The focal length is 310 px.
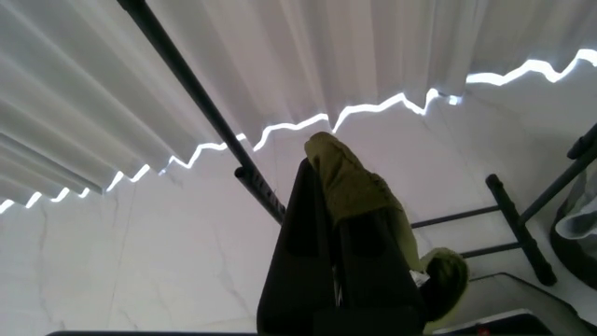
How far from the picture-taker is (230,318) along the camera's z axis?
1.148 meters

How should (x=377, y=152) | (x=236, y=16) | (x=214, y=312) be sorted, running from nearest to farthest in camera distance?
(x=236, y=16) < (x=214, y=312) < (x=377, y=152)

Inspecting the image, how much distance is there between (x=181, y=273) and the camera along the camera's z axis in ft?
4.230

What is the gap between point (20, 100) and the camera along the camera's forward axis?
3.733 ft

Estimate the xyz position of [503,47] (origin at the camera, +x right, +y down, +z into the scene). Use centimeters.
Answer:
(85.5, -50.8, 125.0)

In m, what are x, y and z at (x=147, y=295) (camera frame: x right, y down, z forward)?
(-0.632, 0.533, 1.275)

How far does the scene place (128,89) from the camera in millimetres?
1194

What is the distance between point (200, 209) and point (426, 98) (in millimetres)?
1188

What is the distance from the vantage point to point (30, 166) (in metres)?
1.430

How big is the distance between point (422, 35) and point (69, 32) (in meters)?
1.207

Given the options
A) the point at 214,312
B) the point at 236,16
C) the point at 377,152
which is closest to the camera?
the point at 236,16

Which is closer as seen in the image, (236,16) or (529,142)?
(236,16)

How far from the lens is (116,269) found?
1376mm

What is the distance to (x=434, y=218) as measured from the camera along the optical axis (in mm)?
1159

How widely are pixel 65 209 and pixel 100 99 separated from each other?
2.645 ft

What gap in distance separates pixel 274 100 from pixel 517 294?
111.0 centimetres

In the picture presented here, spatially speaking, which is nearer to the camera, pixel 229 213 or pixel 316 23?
pixel 316 23

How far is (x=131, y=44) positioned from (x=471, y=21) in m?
1.199

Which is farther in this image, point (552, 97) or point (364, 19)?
point (552, 97)

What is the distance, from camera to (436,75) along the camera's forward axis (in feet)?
4.350

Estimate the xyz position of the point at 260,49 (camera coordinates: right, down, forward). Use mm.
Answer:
(-136, -450, 1133)

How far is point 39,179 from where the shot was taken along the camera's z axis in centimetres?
155.0

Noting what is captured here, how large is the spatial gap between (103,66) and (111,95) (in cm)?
12.6
